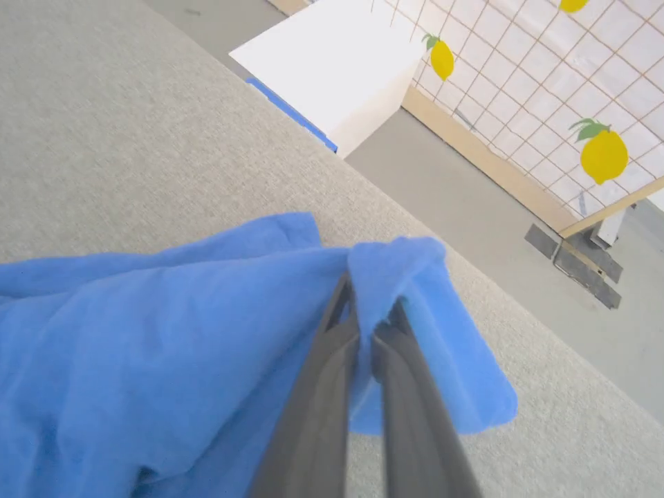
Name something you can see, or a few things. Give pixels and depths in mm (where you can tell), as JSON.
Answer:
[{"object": "blue fabric", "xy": [394, 270]}, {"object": "white box", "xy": [330, 68], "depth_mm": 598}]

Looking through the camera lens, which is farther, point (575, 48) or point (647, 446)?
point (575, 48)

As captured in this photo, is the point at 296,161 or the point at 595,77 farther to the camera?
the point at 595,77

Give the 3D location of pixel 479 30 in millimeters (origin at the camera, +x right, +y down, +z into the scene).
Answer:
(248, -366, 547)

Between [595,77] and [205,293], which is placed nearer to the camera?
[205,293]

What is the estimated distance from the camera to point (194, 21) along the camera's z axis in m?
0.79

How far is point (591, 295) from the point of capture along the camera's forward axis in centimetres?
68.8

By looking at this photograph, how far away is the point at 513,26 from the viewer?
1.669 feet

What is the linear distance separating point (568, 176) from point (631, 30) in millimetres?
259

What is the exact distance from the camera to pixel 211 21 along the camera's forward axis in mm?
792

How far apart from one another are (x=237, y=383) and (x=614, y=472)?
27.4cm

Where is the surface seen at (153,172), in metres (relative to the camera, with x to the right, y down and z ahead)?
(-0.121, -0.052, 0.237)

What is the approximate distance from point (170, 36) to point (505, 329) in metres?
0.37

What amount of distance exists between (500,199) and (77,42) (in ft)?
2.44

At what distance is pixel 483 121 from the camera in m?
0.66

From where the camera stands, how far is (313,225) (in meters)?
0.24

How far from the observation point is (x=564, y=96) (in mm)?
526

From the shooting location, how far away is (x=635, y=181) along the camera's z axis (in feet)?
1.77
